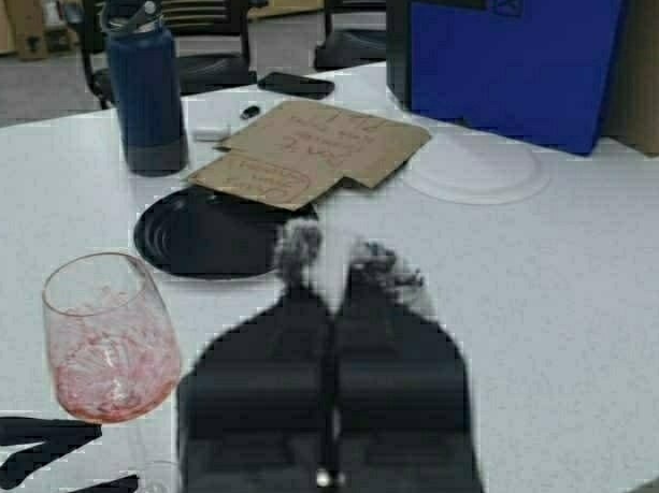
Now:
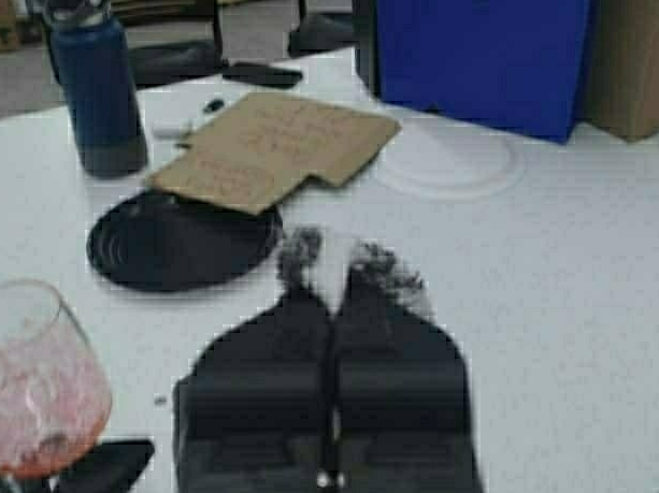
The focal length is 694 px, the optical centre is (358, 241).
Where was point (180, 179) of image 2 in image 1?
[220, 179]
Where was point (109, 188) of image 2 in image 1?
[151, 188]
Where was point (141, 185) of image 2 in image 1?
[183, 184]
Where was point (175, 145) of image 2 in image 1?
[214, 148]
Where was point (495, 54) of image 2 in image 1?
[522, 68]
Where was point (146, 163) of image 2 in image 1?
[188, 164]
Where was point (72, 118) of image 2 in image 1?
[122, 119]
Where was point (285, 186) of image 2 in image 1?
[320, 186]
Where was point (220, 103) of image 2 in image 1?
[256, 110]
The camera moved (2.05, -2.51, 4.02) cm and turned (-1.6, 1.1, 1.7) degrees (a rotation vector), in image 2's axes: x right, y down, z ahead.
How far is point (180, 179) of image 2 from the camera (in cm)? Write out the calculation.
Same point in image 1: (220, 179)
Lens distortion: small
Corrected for the turn = (220, 179) rotated by (1.6, -1.1, -1.7) degrees = (204, 163)
Shift in x = 204 − 180 = 24 px
Pixels from centre = 204 − 358 = -154 px
Depth = (focal length × move right − pixels from centre × move ahead) ÷ shift = (694 × 2.05 − (-154) × 4.02) ÷ 24 = (1422.7 − (-619.08)) ÷ 24 = 2041.78 ÷ 24 = 85.1 cm
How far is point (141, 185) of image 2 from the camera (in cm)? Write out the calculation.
Same point in image 1: (183, 184)
Lens distortion: small
Corrected for the turn = (183, 184) rotated by (1.6, -1.1, -1.7) degrees = (166, 170)
Shift in x = 166 − 141 = 25 px
Pixels from centre = 166 − 358 = -192 px
Depth = (focal length × move right − pixels from centre × move ahead) ÷ shift = (694 × 2.05 − (-192) × 4.02) ÷ 25 = (1422.7 − (-771.84)) ÷ 25 = 2194.54 ÷ 25 = 87.8 cm
